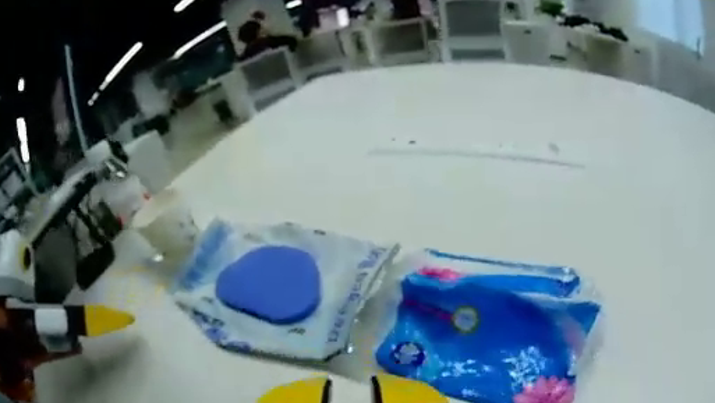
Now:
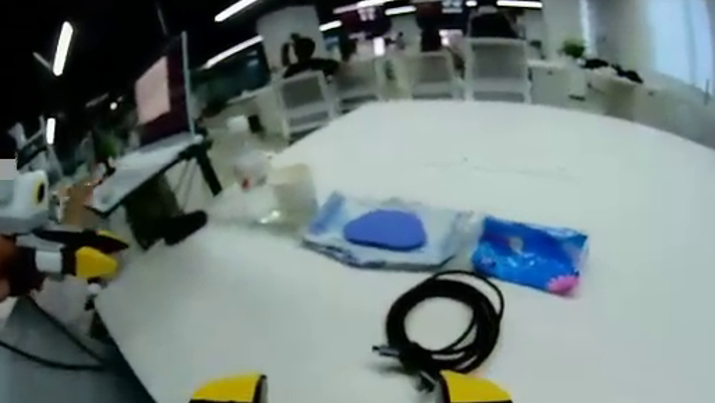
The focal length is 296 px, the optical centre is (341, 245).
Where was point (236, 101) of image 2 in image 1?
[203, 89]
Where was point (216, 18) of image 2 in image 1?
[176, 9]
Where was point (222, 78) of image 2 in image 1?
[193, 67]
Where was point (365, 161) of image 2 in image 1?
[286, 157]
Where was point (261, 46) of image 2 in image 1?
[226, 31]
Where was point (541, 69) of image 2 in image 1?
[517, 28]
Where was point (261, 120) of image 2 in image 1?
[229, 105]
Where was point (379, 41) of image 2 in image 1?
[342, 12]
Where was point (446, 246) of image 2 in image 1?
[340, 320]
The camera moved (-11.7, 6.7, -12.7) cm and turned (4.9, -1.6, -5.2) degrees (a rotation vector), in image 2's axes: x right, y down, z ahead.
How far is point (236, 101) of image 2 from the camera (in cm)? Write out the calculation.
Match in image 1: (203, 89)
Lens distortion: too large to triangulate
Depth: about 386.8 cm
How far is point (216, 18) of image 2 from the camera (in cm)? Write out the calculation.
Match in image 1: (176, 9)
Lens distortion: too large to triangulate
Depth: about 315.4 cm
